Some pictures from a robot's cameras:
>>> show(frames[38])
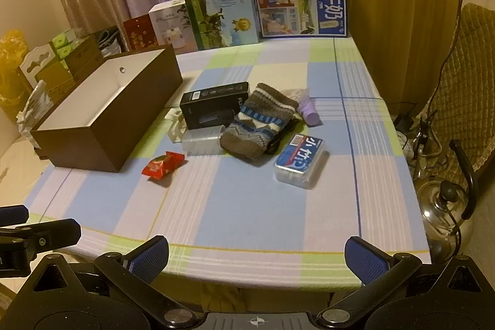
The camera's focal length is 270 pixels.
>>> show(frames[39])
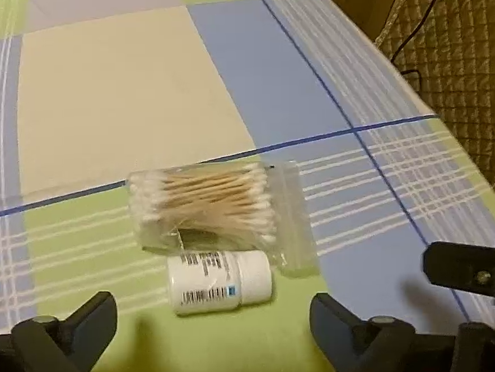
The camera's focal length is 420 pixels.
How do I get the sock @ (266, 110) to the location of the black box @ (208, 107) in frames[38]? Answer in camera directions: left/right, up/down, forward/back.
Left: 10.5 centimetres, up: 0.8 centimetres, forward: 0.5 centimetres.

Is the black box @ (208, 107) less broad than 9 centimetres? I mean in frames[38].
Yes.

